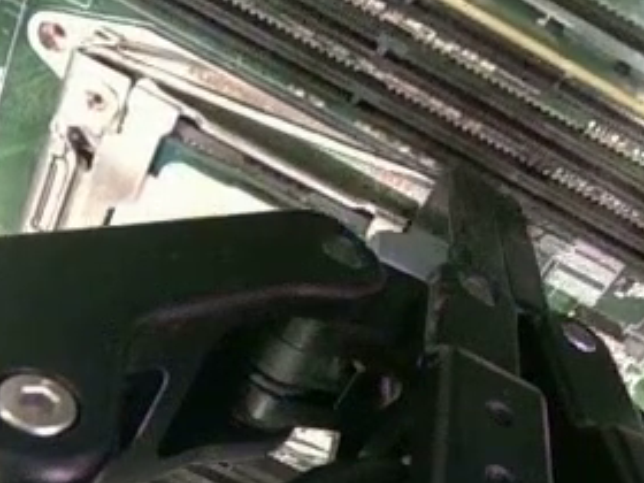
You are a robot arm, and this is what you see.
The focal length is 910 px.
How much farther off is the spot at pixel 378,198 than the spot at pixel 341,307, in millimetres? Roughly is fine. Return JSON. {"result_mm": 66}
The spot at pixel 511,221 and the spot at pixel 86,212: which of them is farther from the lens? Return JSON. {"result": "spot at pixel 86,212"}
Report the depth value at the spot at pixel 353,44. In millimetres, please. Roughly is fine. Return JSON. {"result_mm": 158}
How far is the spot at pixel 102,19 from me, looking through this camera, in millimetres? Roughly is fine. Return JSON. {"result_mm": 168}
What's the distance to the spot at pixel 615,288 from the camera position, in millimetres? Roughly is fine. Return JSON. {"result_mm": 173}
